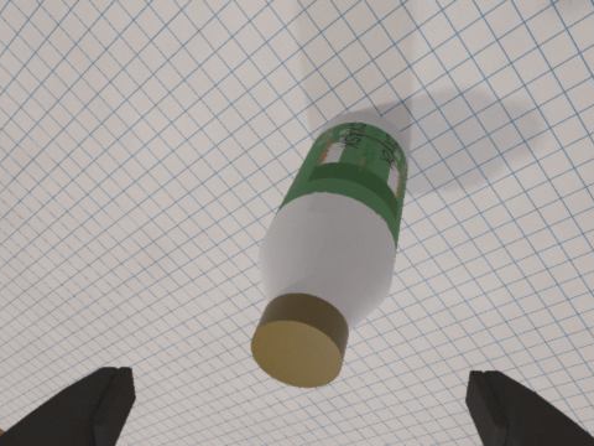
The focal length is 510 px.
The spot at pixel (x=443, y=47) closer than the bottle seen at (x=331, y=248)? (Y/N)
N
Give the depth of the spot at pixel (x=193, y=88) relative to the camera.
about 282 millimetres
how far is the bottle seen at (x=331, y=248) from the spot at pixel (x=193, y=88) in real life
about 150 millimetres
does the spot at pixel (x=540, y=185) sit further than 200 millimetres away from the lens
(Y/N)
Y
Check which of the spot at pixel (x=212, y=399) and the spot at pixel (x=486, y=346) is farther from the camera.
the spot at pixel (x=212, y=399)
